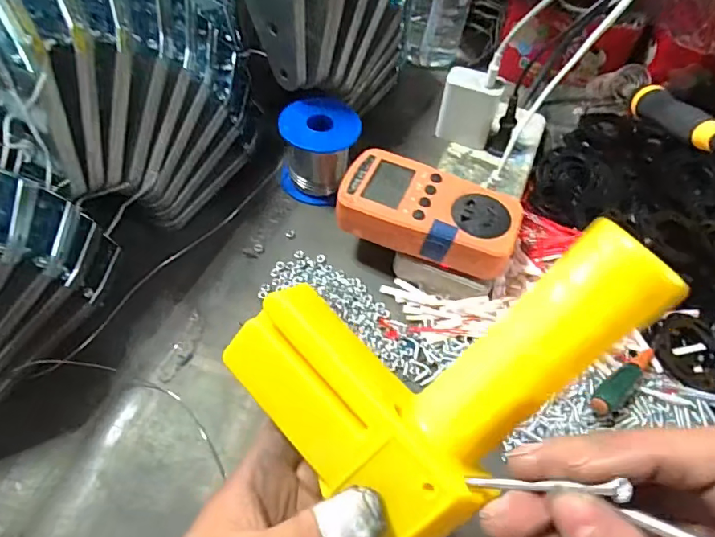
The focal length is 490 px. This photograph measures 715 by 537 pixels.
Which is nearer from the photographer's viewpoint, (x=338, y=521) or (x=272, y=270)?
(x=338, y=521)

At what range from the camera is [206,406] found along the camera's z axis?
0.314 metres

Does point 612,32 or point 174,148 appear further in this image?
point 612,32

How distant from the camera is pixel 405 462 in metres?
0.176

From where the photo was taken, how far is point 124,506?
27.9 cm

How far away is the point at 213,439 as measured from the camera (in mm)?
300

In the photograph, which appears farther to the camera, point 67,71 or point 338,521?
point 67,71

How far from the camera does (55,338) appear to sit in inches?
12.78

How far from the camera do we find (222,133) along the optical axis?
40.7 centimetres

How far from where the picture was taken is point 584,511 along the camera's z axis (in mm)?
139

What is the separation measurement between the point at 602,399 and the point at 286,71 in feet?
1.132

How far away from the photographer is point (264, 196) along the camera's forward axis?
1.449ft

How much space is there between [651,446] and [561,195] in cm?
33.0

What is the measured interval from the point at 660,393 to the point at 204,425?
1.020ft

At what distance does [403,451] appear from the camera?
17.6cm

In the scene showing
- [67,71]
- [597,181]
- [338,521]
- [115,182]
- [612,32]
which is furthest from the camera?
[612,32]

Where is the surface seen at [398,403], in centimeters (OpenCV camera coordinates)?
(1.5, 5.1, 18.6)

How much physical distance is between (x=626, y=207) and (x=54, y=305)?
46.2 centimetres

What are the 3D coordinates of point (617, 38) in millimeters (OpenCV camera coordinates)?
(282, -249, 531)

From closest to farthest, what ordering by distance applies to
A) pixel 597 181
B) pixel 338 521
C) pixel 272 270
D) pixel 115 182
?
pixel 338 521, pixel 115 182, pixel 272 270, pixel 597 181

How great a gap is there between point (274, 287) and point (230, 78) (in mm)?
177

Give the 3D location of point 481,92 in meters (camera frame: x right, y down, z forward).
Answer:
(0.107, -0.151, 0.421)
